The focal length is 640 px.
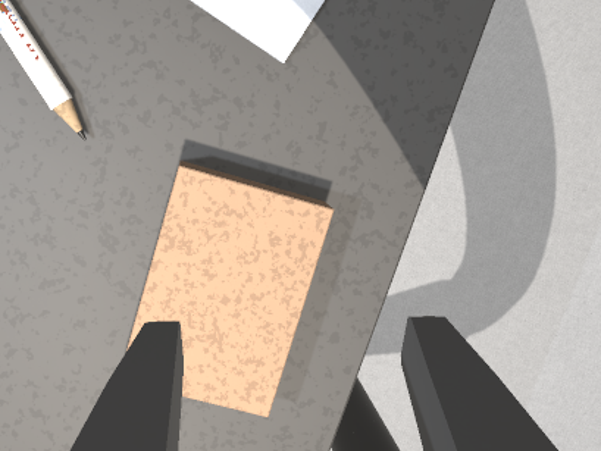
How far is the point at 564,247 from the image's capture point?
4.762ft

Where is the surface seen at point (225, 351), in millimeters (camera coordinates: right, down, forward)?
(-45, 74, 382)

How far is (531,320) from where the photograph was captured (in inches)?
58.02

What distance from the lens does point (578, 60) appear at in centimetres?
137.3

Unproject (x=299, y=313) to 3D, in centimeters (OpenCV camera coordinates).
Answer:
(-0.2, 5.2, 38.5)

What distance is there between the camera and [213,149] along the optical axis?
1.271 ft

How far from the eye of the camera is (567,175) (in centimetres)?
142.0

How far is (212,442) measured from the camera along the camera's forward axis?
0.426 meters

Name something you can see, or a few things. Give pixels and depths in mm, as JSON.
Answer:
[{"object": "marker", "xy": [22, 44], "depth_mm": 344}, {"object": "box", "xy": [232, 282], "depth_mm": 374}]

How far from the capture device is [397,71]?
0.397 m

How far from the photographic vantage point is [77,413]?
40.7 centimetres
